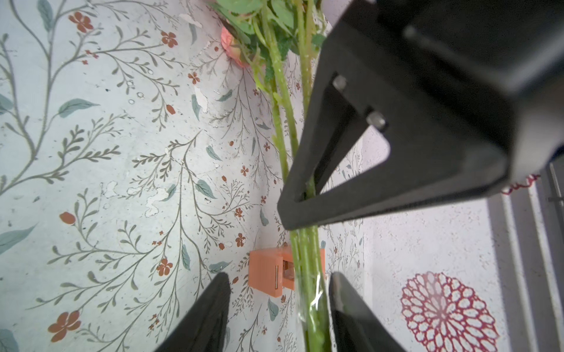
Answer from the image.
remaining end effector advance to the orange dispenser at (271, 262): 4.6 in.
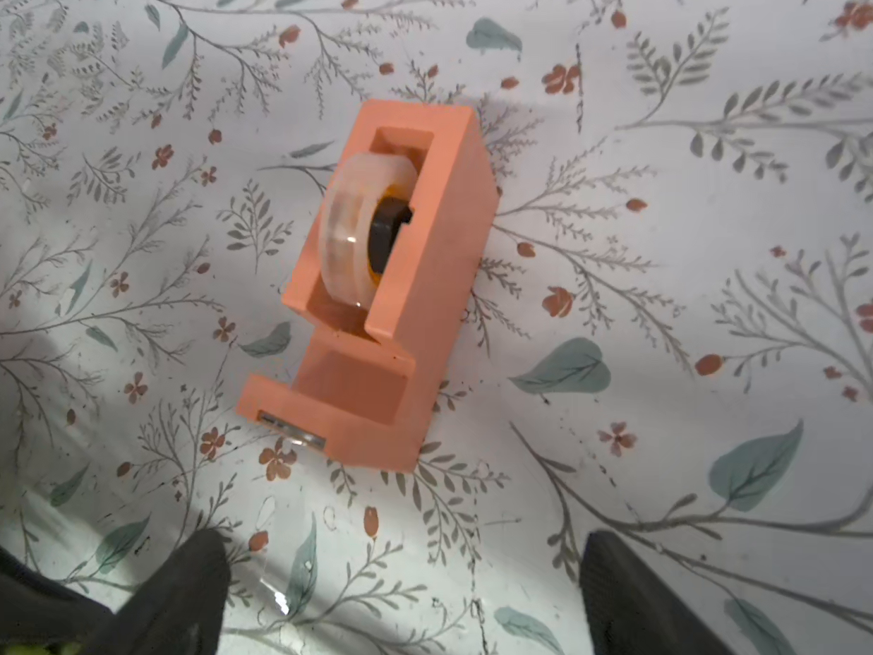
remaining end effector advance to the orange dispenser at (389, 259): 2.9 in.
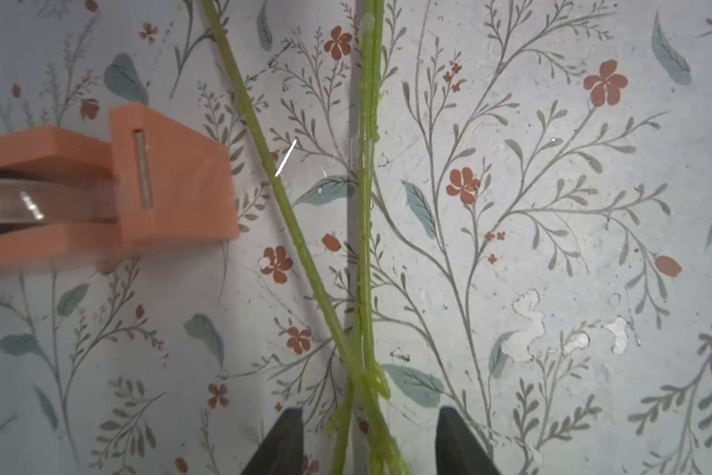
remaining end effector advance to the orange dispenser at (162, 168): 2.4 in.
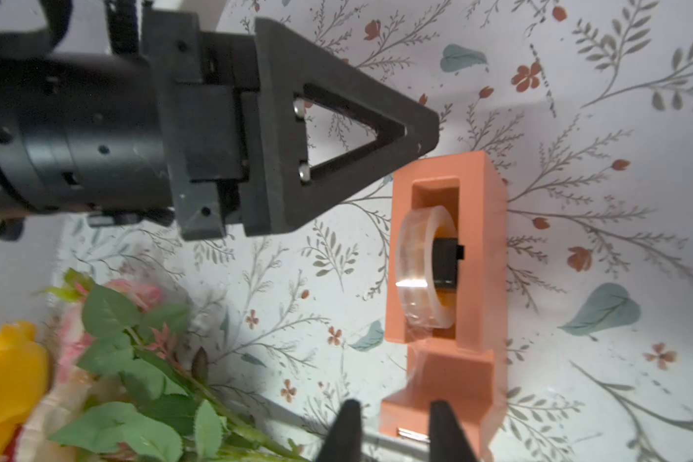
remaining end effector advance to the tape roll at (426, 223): 2.3 in.
